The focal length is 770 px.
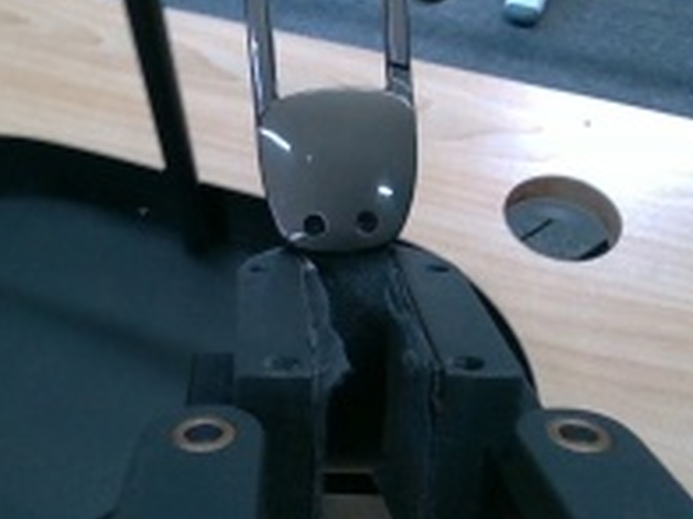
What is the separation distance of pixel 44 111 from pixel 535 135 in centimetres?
24.4

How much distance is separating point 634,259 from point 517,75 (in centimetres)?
117.8

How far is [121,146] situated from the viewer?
1.199ft

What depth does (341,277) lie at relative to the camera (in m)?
0.108

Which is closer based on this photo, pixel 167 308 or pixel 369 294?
pixel 369 294

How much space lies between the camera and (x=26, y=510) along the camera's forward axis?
0.826 ft

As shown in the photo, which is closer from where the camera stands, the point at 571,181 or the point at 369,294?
the point at 369,294

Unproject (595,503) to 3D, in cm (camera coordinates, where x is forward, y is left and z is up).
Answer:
(6.4, -2.0, -2.0)

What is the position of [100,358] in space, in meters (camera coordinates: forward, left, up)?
(0.289, 0.095, -0.038)

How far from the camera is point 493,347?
0.084m

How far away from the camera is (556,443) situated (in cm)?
7.2

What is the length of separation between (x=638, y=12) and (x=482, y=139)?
1369 mm

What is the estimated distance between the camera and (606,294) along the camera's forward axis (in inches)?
12.57

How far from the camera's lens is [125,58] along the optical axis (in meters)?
0.407

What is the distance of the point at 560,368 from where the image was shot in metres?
0.297

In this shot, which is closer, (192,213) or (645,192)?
(192,213)

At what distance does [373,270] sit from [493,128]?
0.285 metres

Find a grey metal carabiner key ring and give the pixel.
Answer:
(330, 111)
